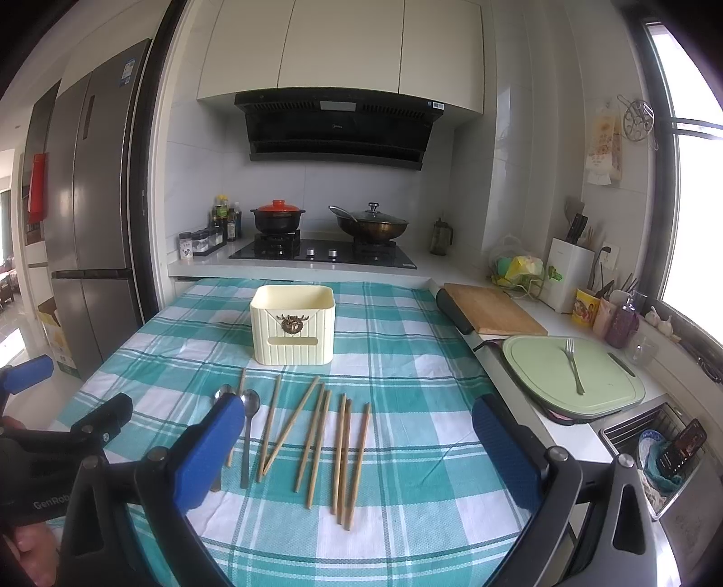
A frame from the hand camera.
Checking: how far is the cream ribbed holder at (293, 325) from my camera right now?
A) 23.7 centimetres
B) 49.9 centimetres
B)
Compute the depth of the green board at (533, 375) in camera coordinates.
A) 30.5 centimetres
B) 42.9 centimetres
B)
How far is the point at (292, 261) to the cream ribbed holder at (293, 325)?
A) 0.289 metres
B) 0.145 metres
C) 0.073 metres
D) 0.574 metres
D)
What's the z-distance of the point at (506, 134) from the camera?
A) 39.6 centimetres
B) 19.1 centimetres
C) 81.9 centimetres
C)
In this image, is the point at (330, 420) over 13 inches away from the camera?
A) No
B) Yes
B)
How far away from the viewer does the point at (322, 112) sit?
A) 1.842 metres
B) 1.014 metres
B)
